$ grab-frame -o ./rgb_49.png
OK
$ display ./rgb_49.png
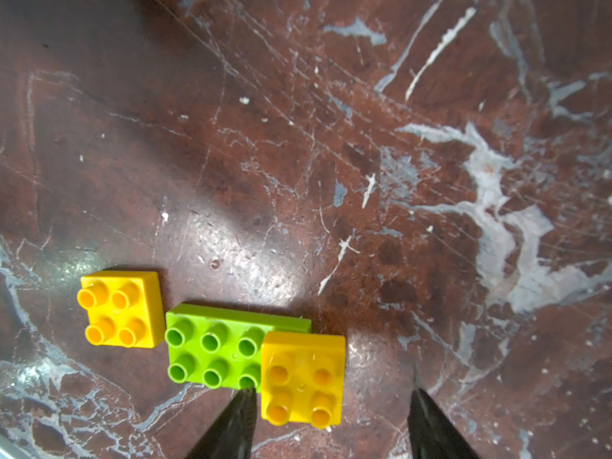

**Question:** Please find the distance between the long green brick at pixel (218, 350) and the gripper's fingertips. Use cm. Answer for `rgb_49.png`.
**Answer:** 5.3 cm.

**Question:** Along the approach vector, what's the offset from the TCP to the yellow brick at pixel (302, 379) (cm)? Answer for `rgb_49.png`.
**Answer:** 0.7 cm.

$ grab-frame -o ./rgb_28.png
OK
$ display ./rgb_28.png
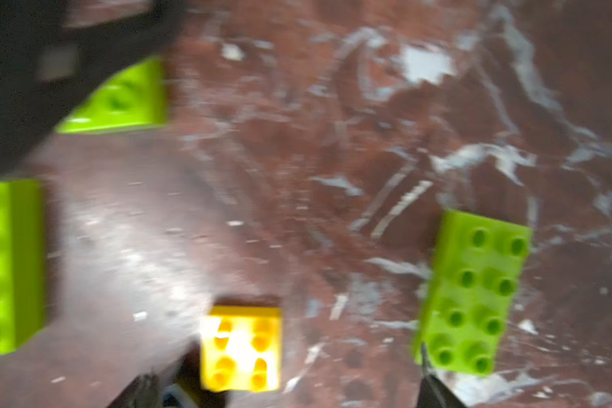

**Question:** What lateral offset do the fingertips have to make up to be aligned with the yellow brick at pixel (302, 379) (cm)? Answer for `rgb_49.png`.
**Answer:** Left by 1.1 cm.

